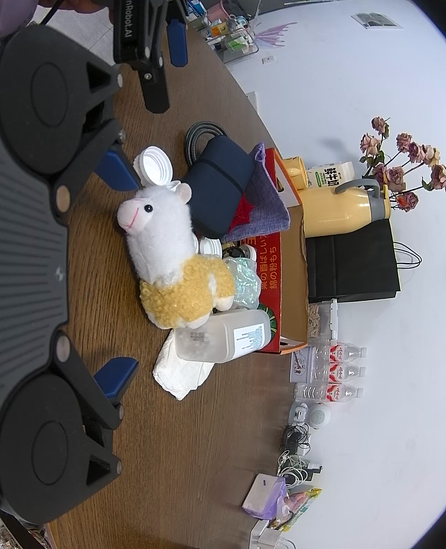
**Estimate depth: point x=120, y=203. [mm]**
It's roughly 208 mm from the lens.

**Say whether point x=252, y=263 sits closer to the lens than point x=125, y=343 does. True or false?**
False.

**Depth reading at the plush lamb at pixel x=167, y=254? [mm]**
Approximately 188 mm.

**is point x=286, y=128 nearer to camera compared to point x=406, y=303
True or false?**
False.

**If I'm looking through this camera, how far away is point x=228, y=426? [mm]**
Around 342 mm.

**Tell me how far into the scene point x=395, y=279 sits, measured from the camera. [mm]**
Looks like 571 mm.

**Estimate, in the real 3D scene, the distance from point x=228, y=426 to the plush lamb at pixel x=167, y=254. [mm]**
I'd say 300 mm.

